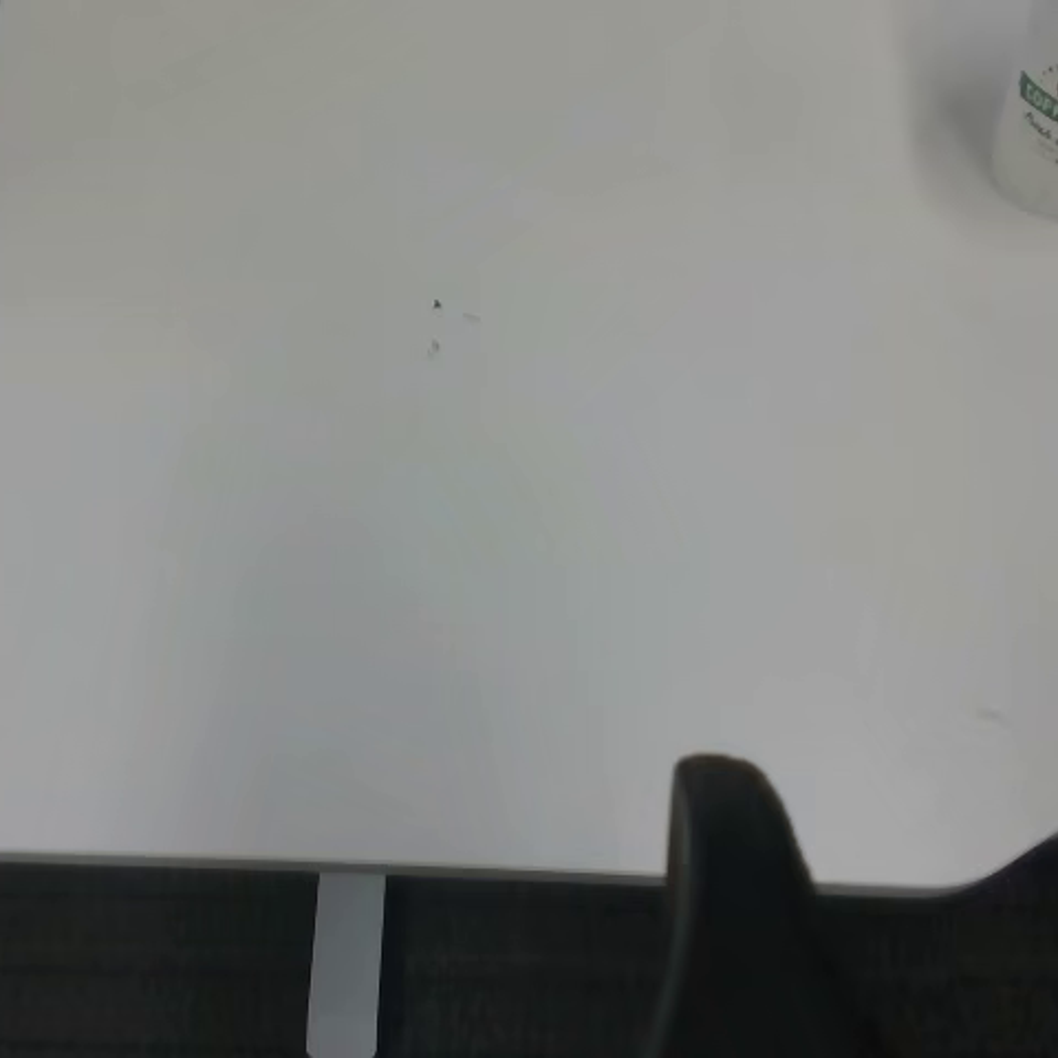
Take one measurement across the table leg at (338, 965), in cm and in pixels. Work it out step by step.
Physical size ≈ 6.1 cm
Edge pixels: (313, 964), (377, 968)
Size in the image = √((377 - 313)² + (968 - 964)²) = 64 px
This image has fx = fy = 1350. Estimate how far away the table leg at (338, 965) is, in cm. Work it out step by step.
Depth = focal length × physical size / size in the image = 1350 × 6.1 / 64 = 128.7 cm
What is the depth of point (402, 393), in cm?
55.1
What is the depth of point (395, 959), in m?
1.313
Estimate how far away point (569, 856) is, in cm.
47.0
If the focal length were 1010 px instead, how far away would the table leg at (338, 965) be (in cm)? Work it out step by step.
Depth = focal length × physical size / size in the image = 1010 × 6.1 / 64 = 96.3 cm
